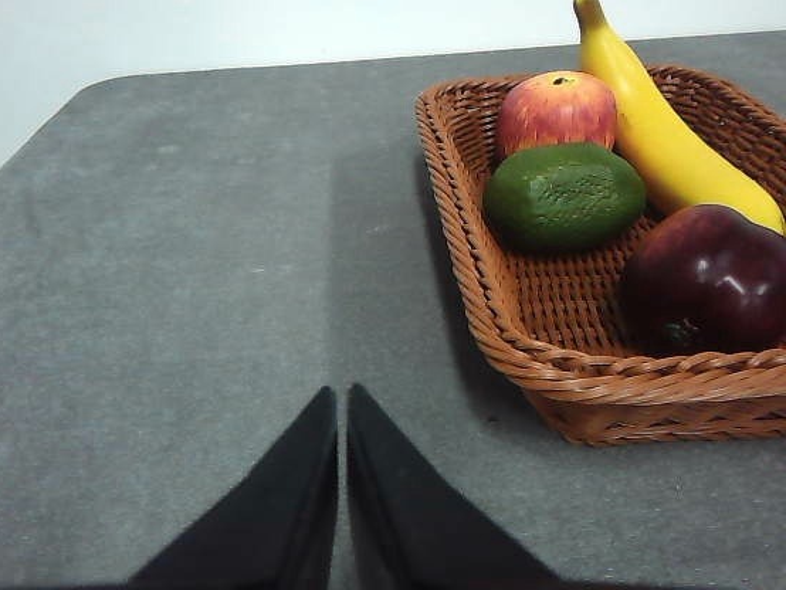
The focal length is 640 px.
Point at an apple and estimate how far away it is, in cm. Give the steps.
Pixel: (561, 107)
Edge pixels: (497, 117), (615, 107)
Span in pixels = √((615 − 497)² + (117 − 107)²) = 118 px
Real span ≈ 6.6 cm
Depth = focal length × real span ÷ span in pixels = 640 × 6.6 ÷ 118 = 35.8 cm
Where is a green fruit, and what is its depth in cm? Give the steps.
Pixel: (566, 196)
Edge pixels: (484, 203), (645, 192)
Span in pixels = √((645 − 484)² + (203 − 192)²) = 161 px
Real span ≈ 8.1 cm
Depth = focal length × real span ÷ span in pixels = 640 × 8.1 ÷ 161 = 32.2 cm
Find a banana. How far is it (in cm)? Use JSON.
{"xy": [683, 172], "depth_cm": 34.2}
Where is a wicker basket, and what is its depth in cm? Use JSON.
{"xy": [548, 326], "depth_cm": 29.9}
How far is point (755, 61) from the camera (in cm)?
62.2
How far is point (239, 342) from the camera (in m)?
0.321
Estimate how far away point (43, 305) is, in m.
0.357
